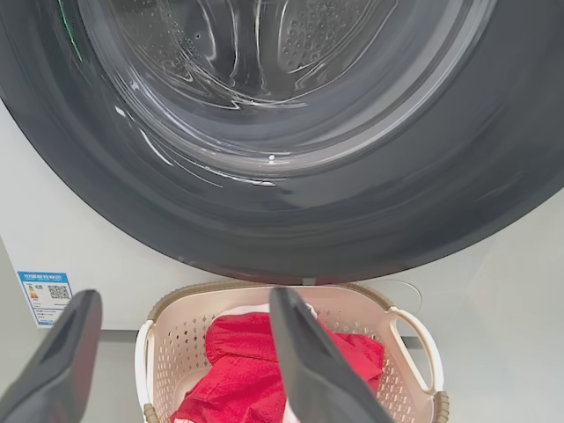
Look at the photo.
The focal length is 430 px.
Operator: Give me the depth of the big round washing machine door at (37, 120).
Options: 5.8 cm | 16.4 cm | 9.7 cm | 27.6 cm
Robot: 27.6 cm
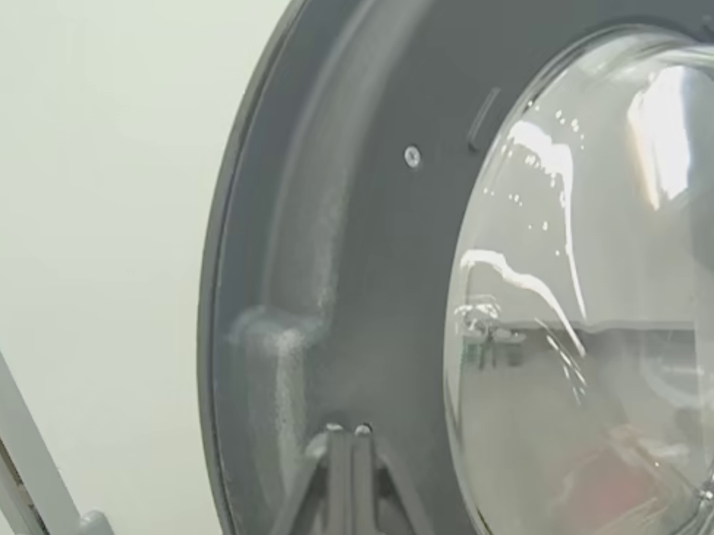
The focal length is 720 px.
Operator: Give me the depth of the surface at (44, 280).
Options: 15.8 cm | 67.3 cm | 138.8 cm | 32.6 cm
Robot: 67.3 cm
